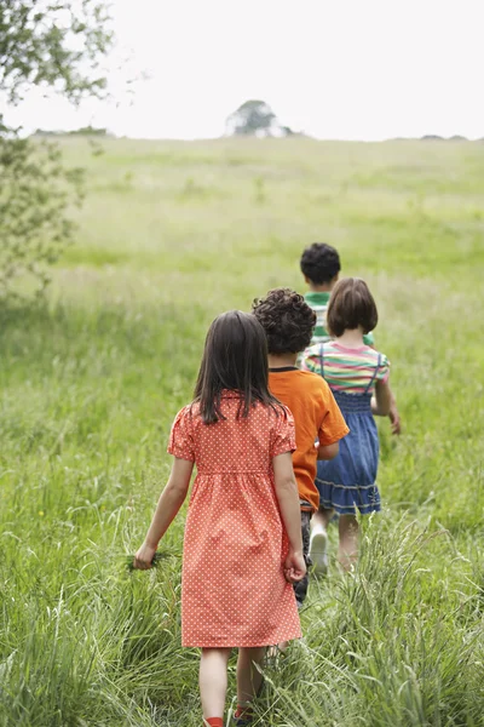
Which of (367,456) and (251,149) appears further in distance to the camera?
(251,149)

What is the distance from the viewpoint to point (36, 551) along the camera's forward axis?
448 centimetres

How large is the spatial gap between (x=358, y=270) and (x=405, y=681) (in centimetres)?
1532

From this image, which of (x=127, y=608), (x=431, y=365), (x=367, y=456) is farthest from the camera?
(x=431, y=365)

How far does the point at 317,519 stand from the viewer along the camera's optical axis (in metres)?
5.34

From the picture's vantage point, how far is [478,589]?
438cm

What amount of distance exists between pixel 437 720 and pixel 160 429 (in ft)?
15.0

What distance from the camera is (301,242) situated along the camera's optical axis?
71.4 ft

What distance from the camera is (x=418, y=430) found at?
739 centimetres

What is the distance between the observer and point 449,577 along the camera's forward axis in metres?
4.62

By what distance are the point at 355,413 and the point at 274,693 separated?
2.02 meters

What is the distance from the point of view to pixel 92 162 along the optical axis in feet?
131

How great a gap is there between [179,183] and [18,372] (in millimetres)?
25864

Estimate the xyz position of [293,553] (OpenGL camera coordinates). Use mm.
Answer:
(187, -688, -3488)

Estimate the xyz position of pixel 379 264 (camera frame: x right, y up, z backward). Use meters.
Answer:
(2.71, 1.95, -18.95)

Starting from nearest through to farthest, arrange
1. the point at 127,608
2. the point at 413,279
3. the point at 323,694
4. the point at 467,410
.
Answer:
1. the point at 323,694
2. the point at 127,608
3. the point at 467,410
4. the point at 413,279

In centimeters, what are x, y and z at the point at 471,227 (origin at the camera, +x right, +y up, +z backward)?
(594, 352, -2486)

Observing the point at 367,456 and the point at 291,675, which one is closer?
the point at 291,675

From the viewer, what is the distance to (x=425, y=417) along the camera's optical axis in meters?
7.85

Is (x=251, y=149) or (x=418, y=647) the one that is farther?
(x=251, y=149)

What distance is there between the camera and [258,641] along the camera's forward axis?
3.34 meters

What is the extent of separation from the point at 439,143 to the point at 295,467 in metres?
52.8

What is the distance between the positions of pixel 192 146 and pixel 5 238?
4086cm
